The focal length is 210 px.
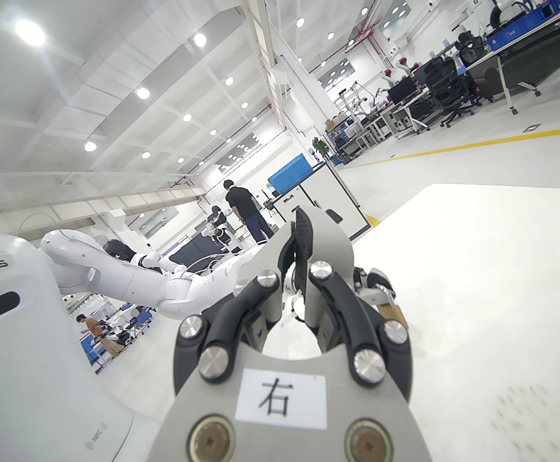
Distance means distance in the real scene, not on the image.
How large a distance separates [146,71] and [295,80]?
3.416 meters

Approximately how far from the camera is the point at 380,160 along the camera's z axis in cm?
462.0

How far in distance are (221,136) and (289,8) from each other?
3.616m

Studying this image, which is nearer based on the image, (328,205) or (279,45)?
(328,205)

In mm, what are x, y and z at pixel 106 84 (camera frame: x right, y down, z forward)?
(-2709, -2267, 2957)

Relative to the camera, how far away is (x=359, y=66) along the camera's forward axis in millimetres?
6041

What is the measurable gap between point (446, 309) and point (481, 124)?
344.4 centimetres

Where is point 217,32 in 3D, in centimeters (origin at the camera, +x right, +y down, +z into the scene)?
(-111.7, -354.8, 340.9)

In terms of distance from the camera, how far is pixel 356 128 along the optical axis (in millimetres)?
5893

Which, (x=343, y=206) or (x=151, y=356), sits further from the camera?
(x=151, y=356)

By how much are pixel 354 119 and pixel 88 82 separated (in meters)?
5.980

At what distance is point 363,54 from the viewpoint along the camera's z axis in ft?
19.648

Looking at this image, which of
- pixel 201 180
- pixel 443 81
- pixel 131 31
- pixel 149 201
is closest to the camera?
pixel 131 31

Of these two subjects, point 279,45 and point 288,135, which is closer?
point 279,45

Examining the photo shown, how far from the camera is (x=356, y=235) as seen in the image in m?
2.364

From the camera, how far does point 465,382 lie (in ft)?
0.710

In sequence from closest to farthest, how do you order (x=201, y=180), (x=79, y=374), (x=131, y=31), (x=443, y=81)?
(x=79, y=374) → (x=131, y=31) → (x=443, y=81) → (x=201, y=180)

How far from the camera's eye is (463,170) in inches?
75.58

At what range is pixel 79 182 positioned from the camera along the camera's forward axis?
13.354 ft

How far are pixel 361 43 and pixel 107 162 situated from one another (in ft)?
25.530

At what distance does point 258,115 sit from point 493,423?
281.30 inches

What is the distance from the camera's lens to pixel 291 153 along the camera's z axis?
20.393 feet

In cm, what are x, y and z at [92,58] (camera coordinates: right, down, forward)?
(-259.7, -236.4, 252.1)
